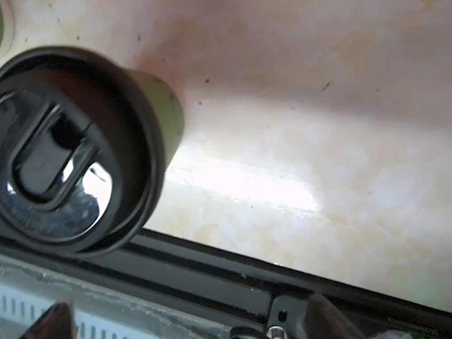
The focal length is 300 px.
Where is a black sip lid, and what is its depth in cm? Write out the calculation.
Position in the image: (62, 135)
Endpoints: (66, 48), (66, 254)
Apparent size = 254 − 48 = 206 px
Actual size ≈ 8.0 cm
Depth = focal length × actual size / apparent size = 300 × 8.0 / 206 = 11.7 cm
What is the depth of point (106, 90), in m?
0.120
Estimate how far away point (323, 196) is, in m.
0.221
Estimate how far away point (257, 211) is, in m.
0.234
